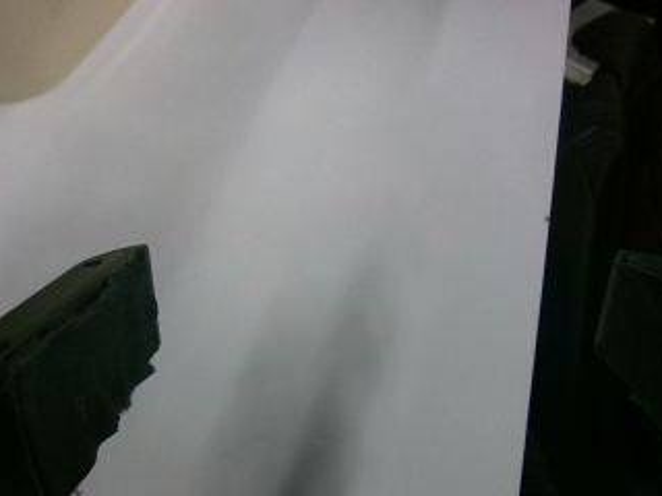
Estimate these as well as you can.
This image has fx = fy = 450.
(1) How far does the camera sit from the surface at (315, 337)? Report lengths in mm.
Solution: 158 millimetres
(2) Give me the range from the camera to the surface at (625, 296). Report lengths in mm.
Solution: 81 millimetres
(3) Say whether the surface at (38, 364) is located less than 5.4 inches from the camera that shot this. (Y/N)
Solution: Y
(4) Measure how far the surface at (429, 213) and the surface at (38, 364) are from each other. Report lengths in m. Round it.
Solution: 0.16 metres
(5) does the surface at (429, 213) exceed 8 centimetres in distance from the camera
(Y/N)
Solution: Y
